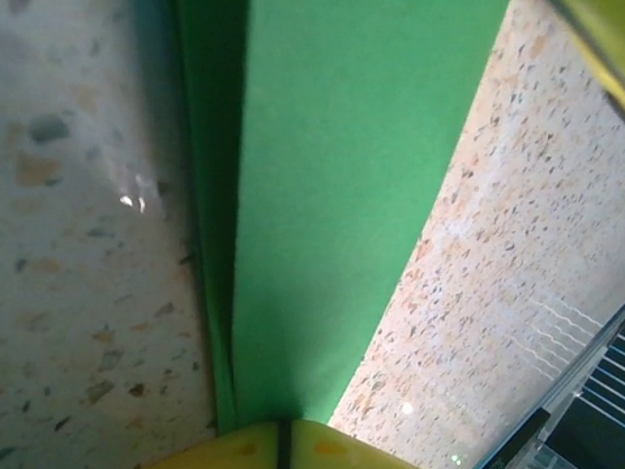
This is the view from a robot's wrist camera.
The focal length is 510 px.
How far away does the point at [300, 341] sit from the point where this was shot?
[A] 224 millimetres
[B] 385 millimetres
[C] 76 millimetres
[D] 130 millimetres
[C] 76 millimetres
Find the depth of the point at [557, 20].
[A] 54 millimetres
[B] 93 millimetres
[B] 93 millimetres
How much distance separates the camera from the point at [91, 133]?
[A] 86 millimetres
[B] 42 millimetres
[B] 42 millimetres
Depth to the point at [212, 297], please.
[A] 219 millimetres
[B] 32 millimetres
[C] 61 millimetres
[D] 116 millimetres
[C] 61 millimetres
Checking: how far is the point at [91, 133] from the point at [557, 20]?
[A] 137 millimetres
[B] 223 millimetres
[C] 52 millimetres
[D] 85 millimetres
[D] 85 millimetres
Could you figure out which of the point at [436, 383] and the point at [12, 246] is farther away?
[A] the point at [436, 383]
[B] the point at [12, 246]
[A] the point at [436, 383]
